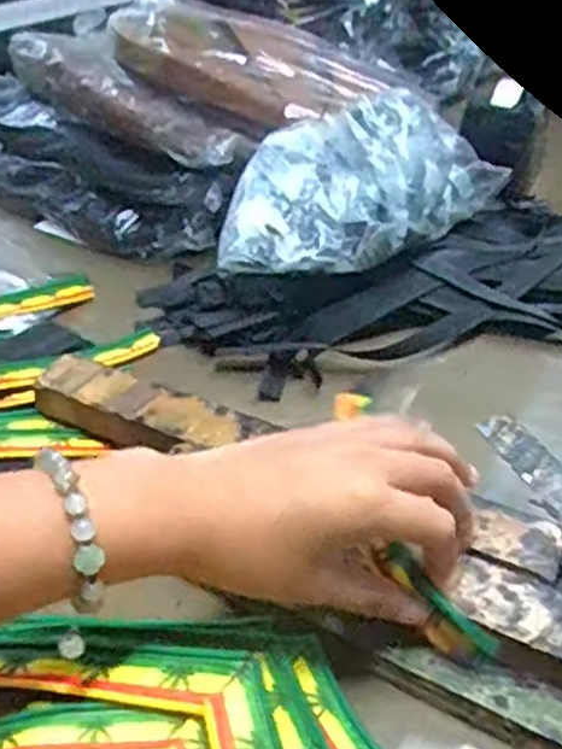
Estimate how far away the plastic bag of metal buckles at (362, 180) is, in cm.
64.1
